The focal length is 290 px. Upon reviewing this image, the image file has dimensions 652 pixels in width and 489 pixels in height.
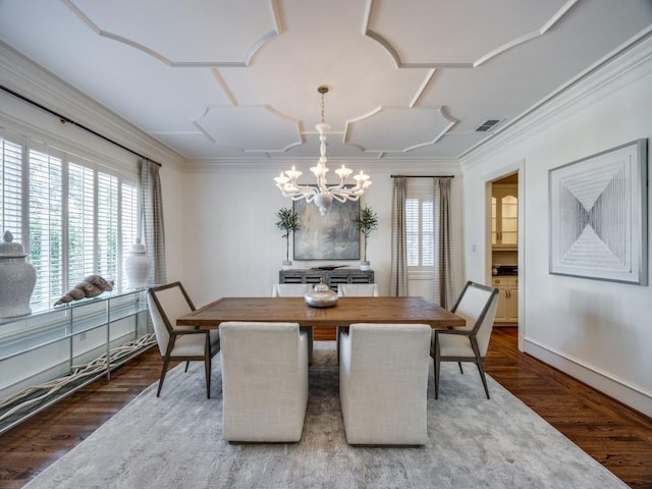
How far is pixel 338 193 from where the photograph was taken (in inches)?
109

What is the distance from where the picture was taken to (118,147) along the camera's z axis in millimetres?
3453

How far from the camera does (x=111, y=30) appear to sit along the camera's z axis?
75.1 inches

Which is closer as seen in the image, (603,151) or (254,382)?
(254,382)

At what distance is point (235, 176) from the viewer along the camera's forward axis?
505 centimetres

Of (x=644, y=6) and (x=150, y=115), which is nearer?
(x=644, y=6)

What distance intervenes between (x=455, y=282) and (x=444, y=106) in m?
3.09

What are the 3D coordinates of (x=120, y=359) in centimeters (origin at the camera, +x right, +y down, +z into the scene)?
(-228, 128, 319)

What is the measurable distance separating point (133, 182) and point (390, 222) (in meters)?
3.89

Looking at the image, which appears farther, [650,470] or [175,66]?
[175,66]

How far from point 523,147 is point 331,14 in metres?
2.97

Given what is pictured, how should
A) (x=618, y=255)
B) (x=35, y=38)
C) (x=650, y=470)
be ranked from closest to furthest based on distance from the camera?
(x=650, y=470), (x=35, y=38), (x=618, y=255)

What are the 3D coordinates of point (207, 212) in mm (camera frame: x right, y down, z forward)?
(-2092, -566, 5059)

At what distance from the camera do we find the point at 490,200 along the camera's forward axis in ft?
14.3

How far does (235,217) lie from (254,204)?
0.40 meters

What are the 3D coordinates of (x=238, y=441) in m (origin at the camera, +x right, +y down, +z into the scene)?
(-0.57, 1.30, 1.89)

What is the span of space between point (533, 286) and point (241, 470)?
349cm

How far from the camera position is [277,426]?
184cm

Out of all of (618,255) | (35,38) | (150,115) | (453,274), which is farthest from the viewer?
(453,274)

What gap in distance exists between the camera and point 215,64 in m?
2.28

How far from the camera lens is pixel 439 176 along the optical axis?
4.98 metres

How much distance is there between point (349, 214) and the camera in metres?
4.98

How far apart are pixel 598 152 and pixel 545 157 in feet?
2.10
